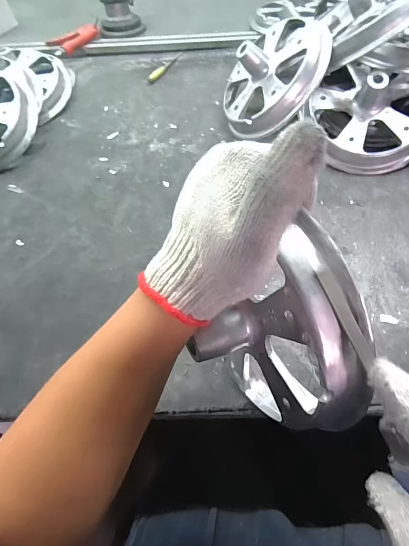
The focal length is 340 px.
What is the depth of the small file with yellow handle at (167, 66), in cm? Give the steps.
Edges: (147, 81), (180, 56)
Actual size ≈ 9.3 cm
Size in pixels = √((180 - 147)² + (81 - 56)²) = 41 px
Distance = focal length × actual size / size in pixels = 340 × 9.3 / 41 = 77.1 cm
